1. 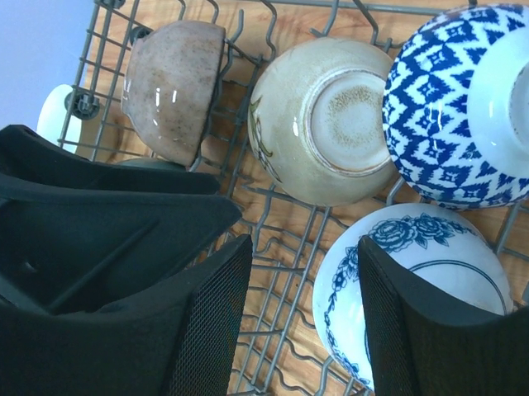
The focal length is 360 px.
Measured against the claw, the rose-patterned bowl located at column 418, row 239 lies right.
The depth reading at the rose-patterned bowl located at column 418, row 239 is 17.8 centimetres.
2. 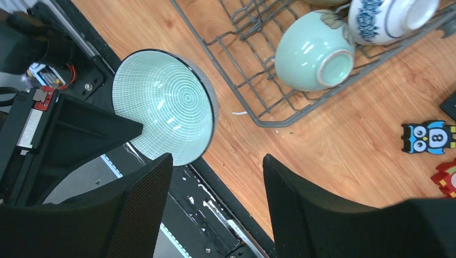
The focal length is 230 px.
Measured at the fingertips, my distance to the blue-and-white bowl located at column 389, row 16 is 30.4 centimetres.
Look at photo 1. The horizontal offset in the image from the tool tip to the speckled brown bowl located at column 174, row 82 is 10.2 centimetres to the left.
